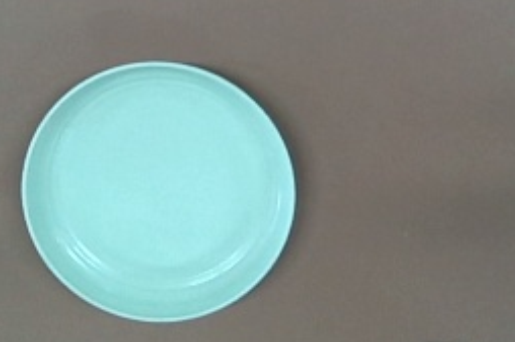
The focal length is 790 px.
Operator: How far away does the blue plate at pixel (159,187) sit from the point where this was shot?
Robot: 588 mm.
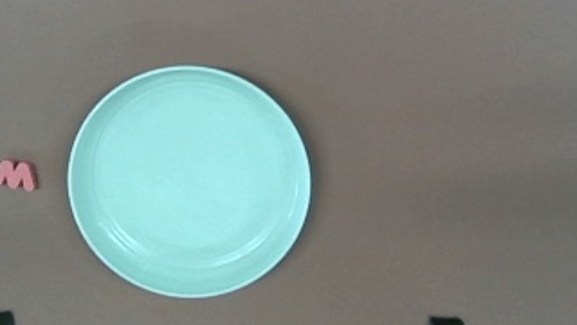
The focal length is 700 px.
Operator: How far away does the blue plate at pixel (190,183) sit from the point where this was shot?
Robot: 590 mm.
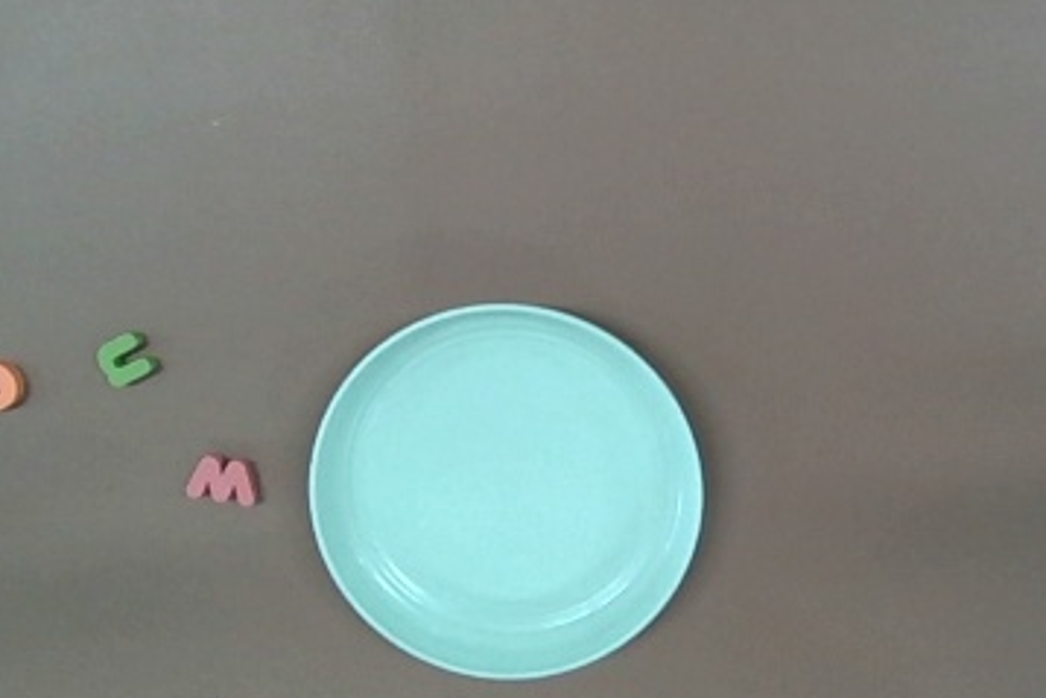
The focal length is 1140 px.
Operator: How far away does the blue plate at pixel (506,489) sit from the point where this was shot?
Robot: 590 mm.
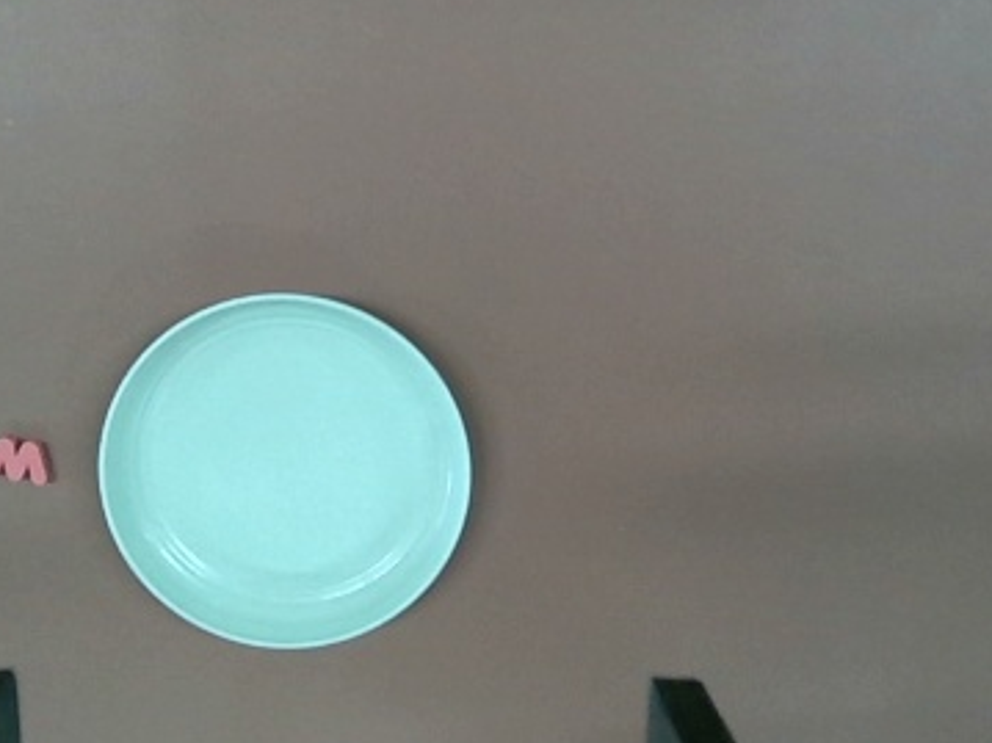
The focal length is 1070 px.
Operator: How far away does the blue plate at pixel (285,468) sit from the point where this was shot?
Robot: 590 mm.
